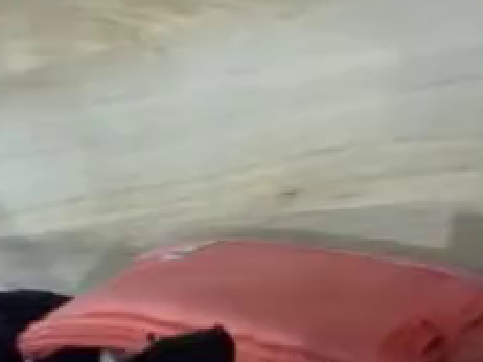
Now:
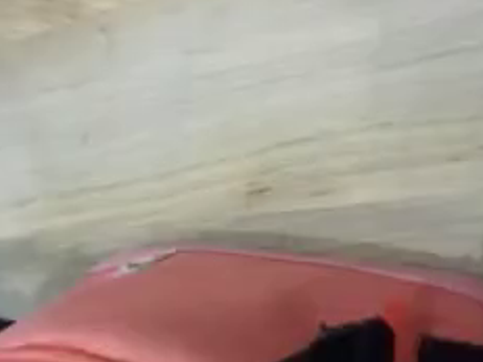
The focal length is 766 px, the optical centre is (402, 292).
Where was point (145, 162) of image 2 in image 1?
[189, 166]
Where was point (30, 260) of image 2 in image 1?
[78, 252]
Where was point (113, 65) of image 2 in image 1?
[166, 81]
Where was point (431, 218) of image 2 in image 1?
[439, 219]
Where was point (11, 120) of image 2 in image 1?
[69, 126]
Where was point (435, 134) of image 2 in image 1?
[445, 148]
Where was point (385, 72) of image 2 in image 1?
[404, 94]
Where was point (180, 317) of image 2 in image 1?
[225, 291]
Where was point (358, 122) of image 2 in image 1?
[379, 136]
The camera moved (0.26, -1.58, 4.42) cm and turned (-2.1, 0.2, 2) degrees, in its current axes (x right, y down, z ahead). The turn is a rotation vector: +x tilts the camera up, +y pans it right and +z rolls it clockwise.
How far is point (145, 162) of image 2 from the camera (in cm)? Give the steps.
Same point in image 1: (189, 166)
Lens distortion: small
With the camera's turn undone = (189, 166) rotated by (2.1, -0.2, -2) degrees = (180, 144)
Shift in x = 180 - 145 = 35 px
Pixels from centre = 180 - 402 = -222 px
Depth = (focal length * move right - pixels from centre * move ahead) / shift = (766 * 0.26 - (-222) * 4.42) / 35 = (199.16 - (-981.24)) / 35 = 1180.4 / 35 = 33.7 cm
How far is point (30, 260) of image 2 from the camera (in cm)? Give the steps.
Same point in image 1: (78, 252)
Lens distortion: small
With the camera's turn undone = (78, 252) rotated by (2.1, -0.2, -2) degrees = (72, 235)
Shift in x = 72 - 30 = 42 px
Pixels from centre = 72 - 402 = -330 px
Depth = (focal length * move right - pixels from centre * move ahead) / shift = (766 * 0.26 - (-330) * 4.42) / 42 = (199.16 - (-1458.6)) / 42 = 1657.76 / 42 = 39.5 cm
